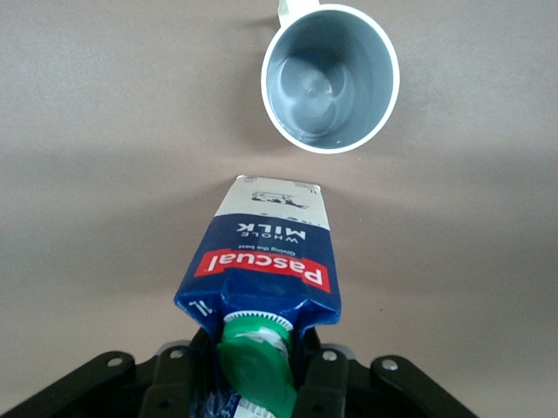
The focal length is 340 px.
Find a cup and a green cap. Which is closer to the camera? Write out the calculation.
Cup: pixel (330, 69), depth ≈ 28.3 cm
Green cap: pixel (255, 367), depth ≈ 11.8 cm
Comparison: 11.8 < 28.3
Answer: green cap
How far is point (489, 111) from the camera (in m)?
0.297
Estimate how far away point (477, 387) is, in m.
0.377
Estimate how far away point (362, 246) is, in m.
0.328
